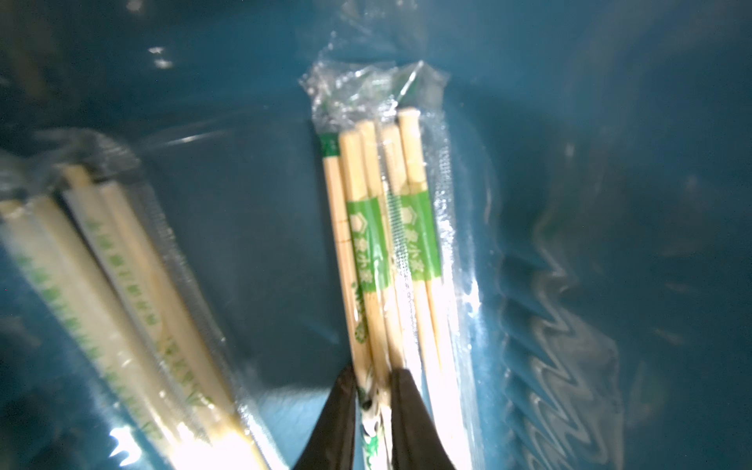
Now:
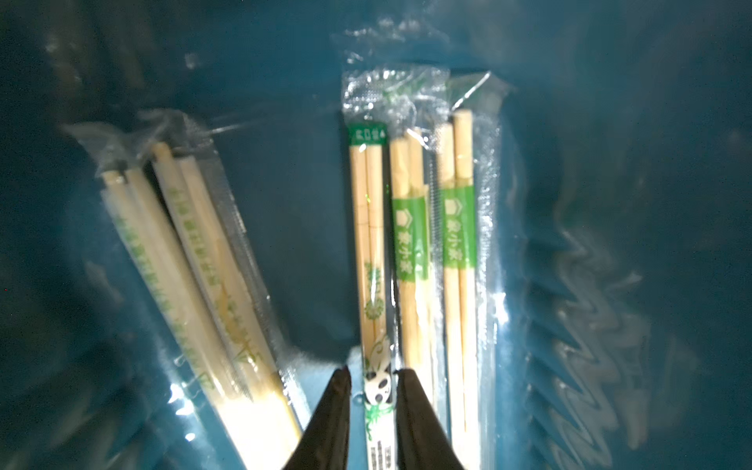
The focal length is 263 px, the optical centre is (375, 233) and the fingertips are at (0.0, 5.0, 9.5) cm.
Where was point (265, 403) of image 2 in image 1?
[225, 444]
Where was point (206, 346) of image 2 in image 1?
[149, 392]
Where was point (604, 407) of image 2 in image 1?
[578, 424]
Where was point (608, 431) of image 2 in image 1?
[581, 447]
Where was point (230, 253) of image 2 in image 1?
[171, 288]
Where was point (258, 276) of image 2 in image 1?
[207, 310]
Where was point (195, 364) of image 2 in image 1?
[137, 414]
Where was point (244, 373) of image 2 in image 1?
[198, 416]
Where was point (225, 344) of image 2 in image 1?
[172, 387]
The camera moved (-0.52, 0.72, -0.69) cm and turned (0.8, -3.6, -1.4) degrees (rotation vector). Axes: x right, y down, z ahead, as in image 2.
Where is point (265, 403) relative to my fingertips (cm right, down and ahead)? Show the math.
Match in image 1: (225, 444)
Lens distortion: small
With the camera's turn undone = (225, 444) rotated by (-0.8, 3.6, 1.4) degrees = (240, 439)
Shift in y = 439 - 403 = 36 px
Pixels from centre = 439 - 233 = 206 px
Depth = (focal length · move down - pixels from centre · move ahead) / shift = (263 · 0.72 - 206 · (-0.69)) / 36 = (189.36 - (-142.14)) / 36 = 331.5 / 36 = 9.2 cm
Right of the camera ≈ -3.9 cm
Down from the camera ≈ 5.6 cm
From the fingertips = (right, down, depth) - fingertips = (-3.9, 5.6, 9.2) - (0.0, 5.0, 9.5) = (-3.9, 0.6, -0.3) cm
Between the fingers? maybe
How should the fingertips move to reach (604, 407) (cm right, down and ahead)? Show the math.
Match in image 1: (578, 424)
Lens distortion: small
With the camera's turn undone = (578, 424) rotated by (-0.8, 3.6, 1.4) degrees = (603, 445)
Shift in y = 445 - 407 = 38 px
Pixels from centre = 445 - 233 = 212 px
Depth = (focal length · move down - pixels from centre · move ahead) / shift = (263 · 0.72 - 212 · (-0.69)) / 38 = (189.36 - (-146.28)) / 38 = 335.64 / 38 = 8.8 cm
Right of the camera ≈ 7.7 cm
Down from the camera ≈ 5.5 cm
From the fingertips = (right, down, depth) - fingertips = (7.7, 5.5, 8.8) - (0.0, 5.0, 9.5) = (7.7, 0.5, -0.7) cm
Between the fingers? no
